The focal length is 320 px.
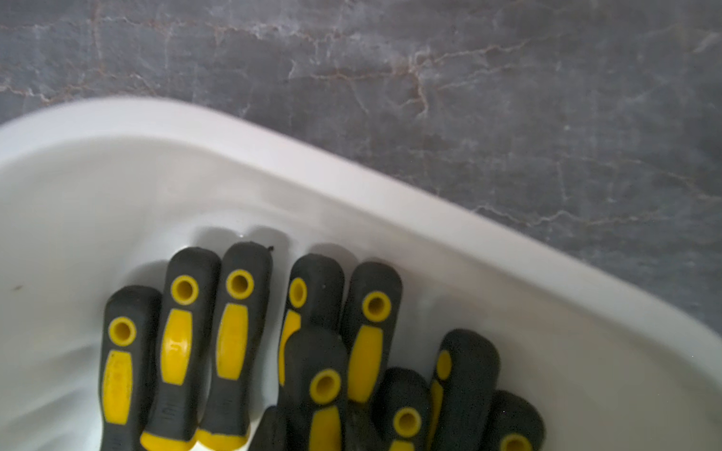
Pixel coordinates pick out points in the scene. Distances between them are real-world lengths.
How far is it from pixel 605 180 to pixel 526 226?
0.103 ft

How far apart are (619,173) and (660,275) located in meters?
0.036

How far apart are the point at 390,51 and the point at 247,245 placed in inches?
3.19

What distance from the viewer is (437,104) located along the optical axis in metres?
0.120

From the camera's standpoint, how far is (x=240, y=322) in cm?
9.2

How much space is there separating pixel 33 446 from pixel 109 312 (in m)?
0.041

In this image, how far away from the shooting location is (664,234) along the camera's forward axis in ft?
0.420

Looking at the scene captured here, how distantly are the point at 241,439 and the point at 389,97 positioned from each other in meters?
0.117

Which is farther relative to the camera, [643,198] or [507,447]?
[643,198]

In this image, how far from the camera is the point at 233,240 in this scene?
103 millimetres

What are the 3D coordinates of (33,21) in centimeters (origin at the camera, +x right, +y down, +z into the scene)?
(-11.9, -6.9, 10.2)

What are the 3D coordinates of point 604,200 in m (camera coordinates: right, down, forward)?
(0.084, -0.008, 0.126)

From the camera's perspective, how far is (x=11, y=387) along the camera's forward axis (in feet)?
0.216

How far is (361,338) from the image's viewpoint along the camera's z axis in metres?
0.093

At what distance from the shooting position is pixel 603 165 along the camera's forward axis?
126 mm

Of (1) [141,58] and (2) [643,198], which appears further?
(2) [643,198]

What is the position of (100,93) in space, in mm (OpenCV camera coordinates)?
(-94, -45, 105)

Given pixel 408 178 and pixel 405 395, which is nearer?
pixel 405 395

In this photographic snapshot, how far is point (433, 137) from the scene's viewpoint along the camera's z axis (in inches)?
4.69

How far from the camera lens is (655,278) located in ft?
0.417

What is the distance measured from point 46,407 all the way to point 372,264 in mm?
103
